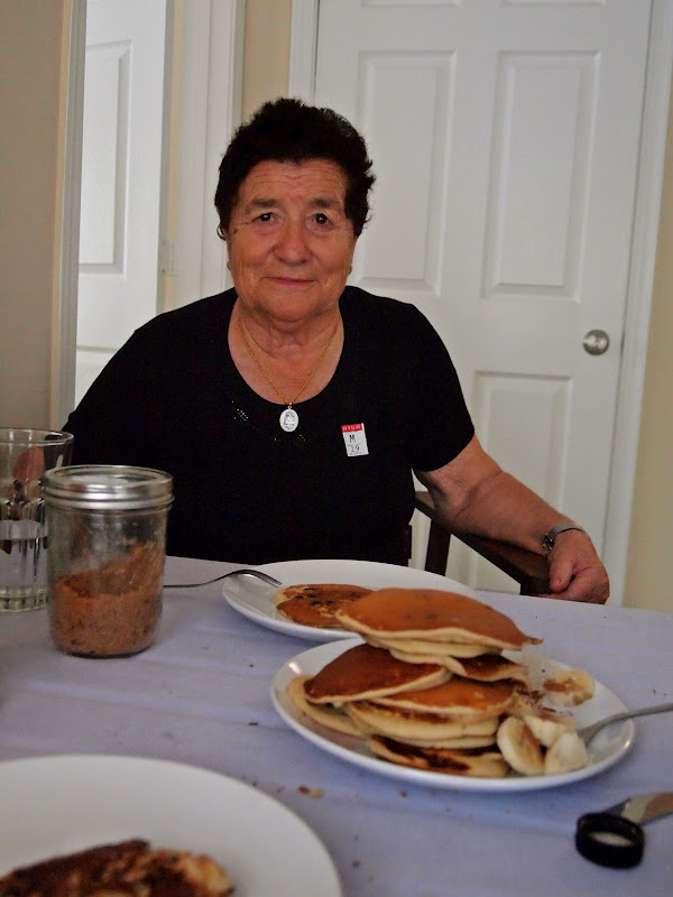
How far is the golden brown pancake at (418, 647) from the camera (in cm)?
63.1
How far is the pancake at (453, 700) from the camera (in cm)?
61.3
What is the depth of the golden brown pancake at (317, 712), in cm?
67.7
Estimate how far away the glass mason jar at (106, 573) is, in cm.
82.4
